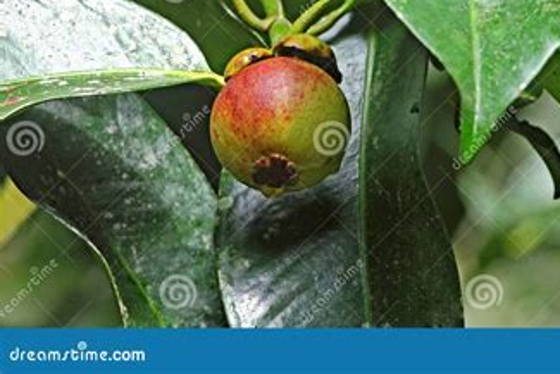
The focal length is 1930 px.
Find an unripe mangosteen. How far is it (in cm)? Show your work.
Pixel: (280, 124)
Edge pixels: (211, 128), (348, 121)
Apparent size = sqrt((348 - 211)^2 + (128 - 121)^2) = 137 px
Actual size: about 5.1 cm
Depth = focal length * actual size / apparent size = 1930 * 5.1 / 137 = 71.8 cm
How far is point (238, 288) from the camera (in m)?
0.747
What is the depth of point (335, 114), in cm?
72.0
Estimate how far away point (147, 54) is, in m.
0.757
